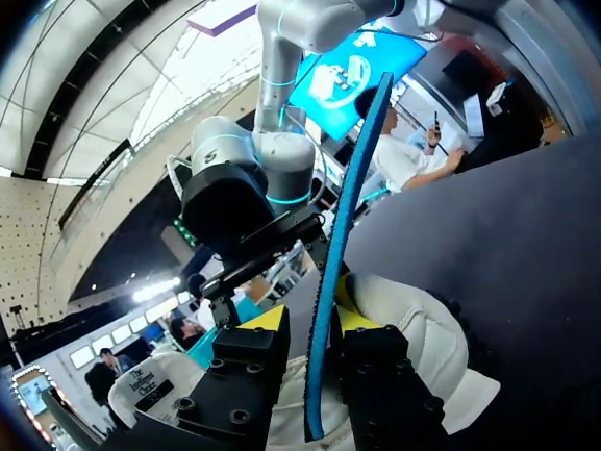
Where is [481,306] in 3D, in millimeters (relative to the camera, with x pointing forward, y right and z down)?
(134, 157, 72)

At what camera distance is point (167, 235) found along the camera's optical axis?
6197 millimetres

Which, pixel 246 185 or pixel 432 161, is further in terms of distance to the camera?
pixel 432 161

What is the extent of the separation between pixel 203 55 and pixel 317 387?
19.858 feet

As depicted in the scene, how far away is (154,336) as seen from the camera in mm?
4669

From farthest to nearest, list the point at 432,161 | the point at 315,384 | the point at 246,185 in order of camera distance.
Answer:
1. the point at 432,161
2. the point at 246,185
3. the point at 315,384

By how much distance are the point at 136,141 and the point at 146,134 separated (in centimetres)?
37.3

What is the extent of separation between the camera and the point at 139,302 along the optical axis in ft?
17.043

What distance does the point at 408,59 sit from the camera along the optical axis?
42.46 inches

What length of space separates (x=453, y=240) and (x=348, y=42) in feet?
5.438

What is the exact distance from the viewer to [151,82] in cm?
371.1

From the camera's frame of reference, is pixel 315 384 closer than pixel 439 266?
Yes

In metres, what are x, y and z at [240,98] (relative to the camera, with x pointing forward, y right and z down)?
(5.387, -1.766, -3.611)

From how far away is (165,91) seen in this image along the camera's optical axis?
164.56 inches

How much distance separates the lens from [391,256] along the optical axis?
0.405 metres

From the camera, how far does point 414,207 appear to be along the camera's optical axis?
0.505 meters

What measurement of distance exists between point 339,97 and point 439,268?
1.496 meters

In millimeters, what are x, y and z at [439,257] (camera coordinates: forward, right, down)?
(257, 189, 45)

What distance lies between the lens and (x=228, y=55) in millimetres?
4086

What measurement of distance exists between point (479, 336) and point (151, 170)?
7.026 m

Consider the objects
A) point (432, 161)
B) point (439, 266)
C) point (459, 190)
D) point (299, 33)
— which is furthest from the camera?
point (432, 161)

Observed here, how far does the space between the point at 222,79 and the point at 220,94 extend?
47.8cm

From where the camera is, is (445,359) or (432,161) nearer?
(445,359)
